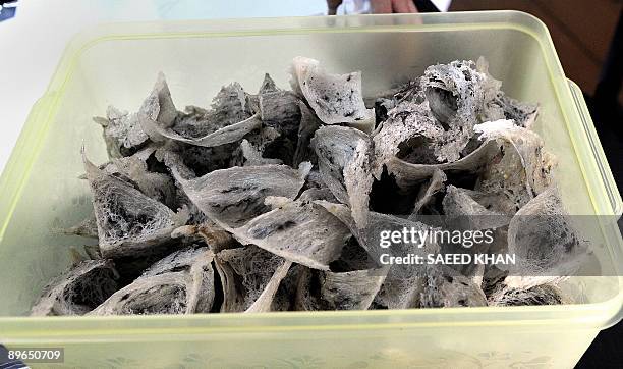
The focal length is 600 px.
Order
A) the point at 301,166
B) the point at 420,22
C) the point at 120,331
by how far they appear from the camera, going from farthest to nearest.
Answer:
the point at 420,22 > the point at 301,166 > the point at 120,331

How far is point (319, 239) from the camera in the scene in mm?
358

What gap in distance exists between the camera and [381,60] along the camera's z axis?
0.55 meters

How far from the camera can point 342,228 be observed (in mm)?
368

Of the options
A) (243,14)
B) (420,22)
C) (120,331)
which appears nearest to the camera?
(120,331)

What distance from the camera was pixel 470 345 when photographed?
0.34 m

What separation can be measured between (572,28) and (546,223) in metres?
0.51

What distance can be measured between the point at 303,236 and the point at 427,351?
0.32 feet

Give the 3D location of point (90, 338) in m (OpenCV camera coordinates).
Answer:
(-0.12, 0.09, 0.33)

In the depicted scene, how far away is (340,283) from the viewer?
1.16 feet

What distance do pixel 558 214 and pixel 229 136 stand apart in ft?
0.75

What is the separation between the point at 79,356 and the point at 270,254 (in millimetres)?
127

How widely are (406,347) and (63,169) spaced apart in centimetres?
30

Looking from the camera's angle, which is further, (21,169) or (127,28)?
(127,28)

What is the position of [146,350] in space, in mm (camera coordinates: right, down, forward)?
(-94, 94, 342)

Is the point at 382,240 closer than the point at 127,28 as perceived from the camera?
Yes

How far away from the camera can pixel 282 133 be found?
46cm

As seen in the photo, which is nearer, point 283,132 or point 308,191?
point 308,191

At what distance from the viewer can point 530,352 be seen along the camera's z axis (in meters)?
0.35

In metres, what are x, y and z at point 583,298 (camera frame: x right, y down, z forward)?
(0.17, 0.07, 0.37)

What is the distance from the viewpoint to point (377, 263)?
362mm

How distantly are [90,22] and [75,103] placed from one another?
0.36m

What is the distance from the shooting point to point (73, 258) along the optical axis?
1.39 feet
